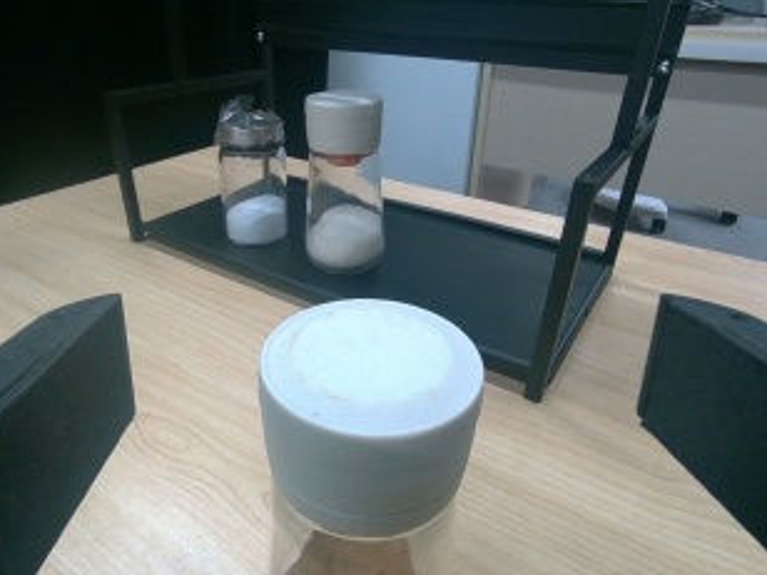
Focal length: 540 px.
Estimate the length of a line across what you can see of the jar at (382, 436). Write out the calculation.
True span ≈ 5.0 cm
Edge pixels: (265, 436), (471, 436)
Apparent span = 471 - 265 = 206 px
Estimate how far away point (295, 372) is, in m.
0.13
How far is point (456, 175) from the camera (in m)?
1.96
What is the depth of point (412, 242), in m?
0.55
